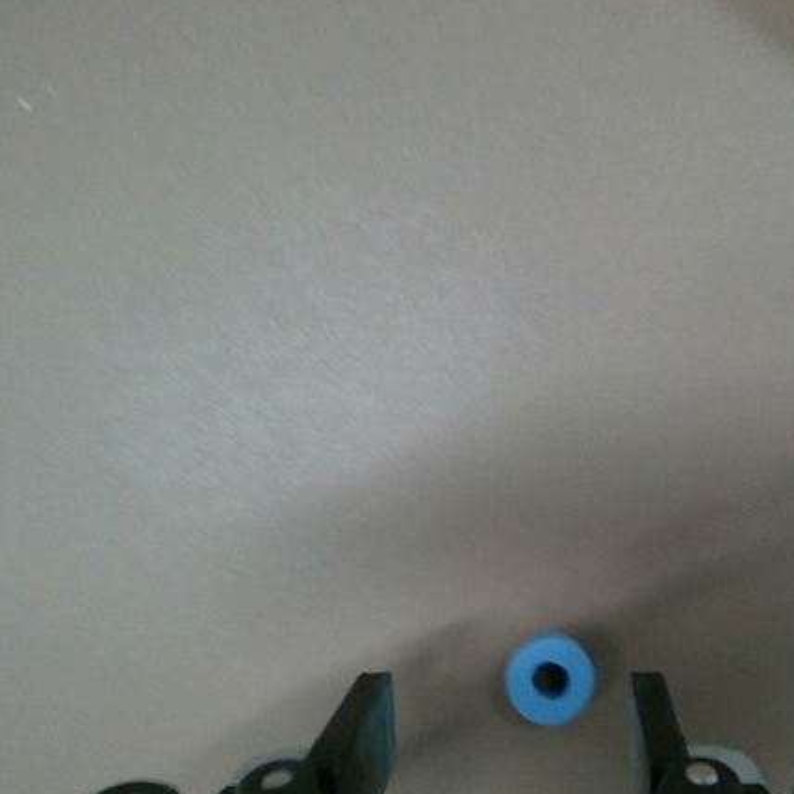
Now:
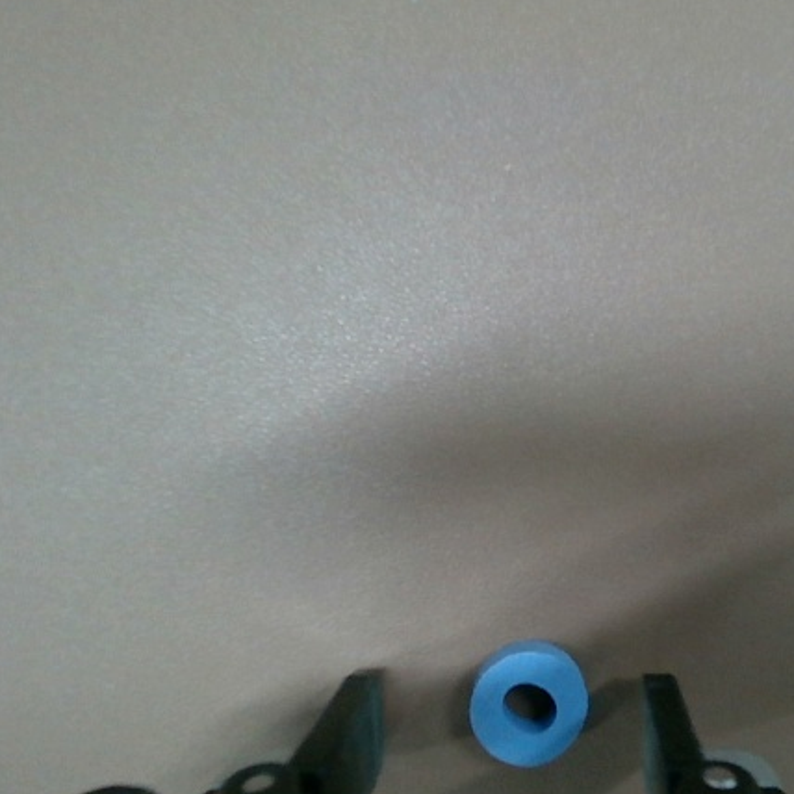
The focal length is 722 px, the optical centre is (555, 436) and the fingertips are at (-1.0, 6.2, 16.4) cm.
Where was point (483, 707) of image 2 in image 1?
[515, 679]
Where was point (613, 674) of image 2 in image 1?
[613, 656]
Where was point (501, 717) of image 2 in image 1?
[529, 687]
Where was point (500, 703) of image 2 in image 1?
[528, 676]
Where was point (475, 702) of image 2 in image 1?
[509, 675]
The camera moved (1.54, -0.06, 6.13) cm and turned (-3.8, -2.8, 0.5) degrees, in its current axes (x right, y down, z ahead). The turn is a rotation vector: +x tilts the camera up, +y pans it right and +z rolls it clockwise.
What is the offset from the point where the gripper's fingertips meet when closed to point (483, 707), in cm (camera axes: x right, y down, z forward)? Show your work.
Match in image 1: (515, 679)
Lens distortion: small
Corrected for the turn = (515, 679) rotated by (3.8, 2.8, -0.5) degrees = (553, 627)
Parallax in y = 627 - 707 = -80 px
Pixels from centre = 627 - 436 = 191 px
Depth = (focal length * move down - pixels from centre * move ahead) / parallax = (722 * (-0.06) - 191 * 6.13) / (-80) = (-43.32 - 1170.83) / (-80) = -1214.15 / (-80) = 15.2 cm
Right of the camera = (x - centre x) * depth / focal length = (483 - 555) * 15.2 / 722 = -1.5 cm
Down from the camera = (y - centre y) * depth / focal length = (707 - 436) * 15.2 / 722 = 5.7 cm
Offset = (right, down, depth) - fingertips = (-1.5, 5.7, 15.2) - (-1.0, 6.2, 16.4) = (-0.5, -0.5, -1.2) cm
Would the fingertips close on that exact spot? yes
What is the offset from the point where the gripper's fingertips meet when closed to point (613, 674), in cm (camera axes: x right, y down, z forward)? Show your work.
Match in image 1: (613, 656)
Lens distortion: small
Corrected for the turn = (613, 656) rotated by (3.8, 2.8, -0.5) degrees = (649, 605)
Parallax in y = 605 - 674 = -69 px
Pixels from centre = 605 - 436 = 169 px
Depth = (focal length * move down - pixels from centre * move ahead) / parallax = (722 * (-0.06) - 169 * 6.13) / (-69) = (-43.32 - 1035.97) / (-69) = -1079.29 / (-69) = 15.6 cm
Right of the camera = (x - centre x) * depth / focal length = (613 - 555) * 15.6 / 722 = 1.3 cm
Down from the camera = (y - centre y) * depth / focal length = (674 - 436) * 15.6 / 722 = 5.1 cm
Offset = (right, down, depth) - fingertips = (1.3, 5.1, 15.6) - (-1.0, 6.2, 16.4) = (2.3, -1.1, -0.8) cm
Would the fingertips close on that exact spot? maybe
